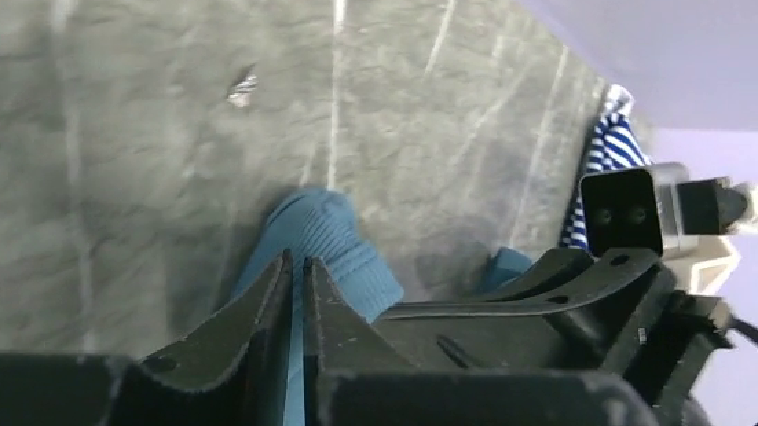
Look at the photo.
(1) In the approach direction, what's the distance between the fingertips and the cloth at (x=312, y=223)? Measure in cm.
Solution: 1.8 cm
